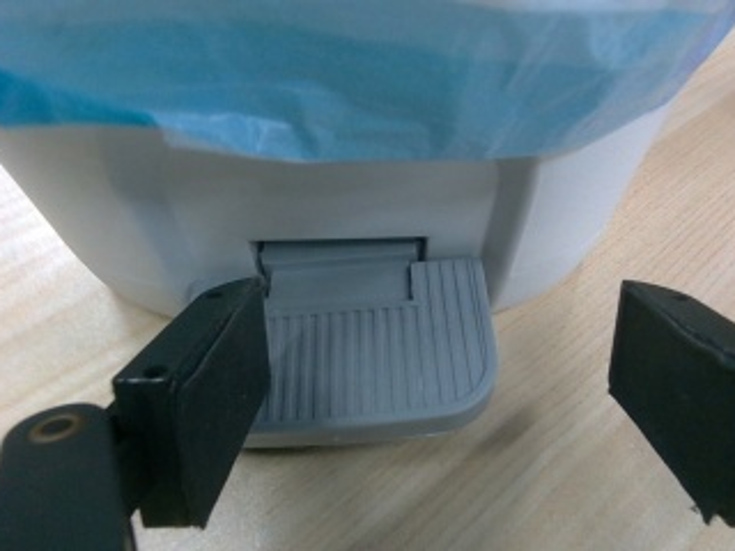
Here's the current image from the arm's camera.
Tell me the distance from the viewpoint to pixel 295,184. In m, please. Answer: 0.105 m.
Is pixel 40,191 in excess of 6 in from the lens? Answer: No.
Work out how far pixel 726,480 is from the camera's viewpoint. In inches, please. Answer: 2.5 in.
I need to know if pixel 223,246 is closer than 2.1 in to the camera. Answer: No.
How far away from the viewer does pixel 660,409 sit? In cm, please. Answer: 7.9 cm.
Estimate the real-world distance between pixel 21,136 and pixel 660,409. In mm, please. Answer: 125 mm.
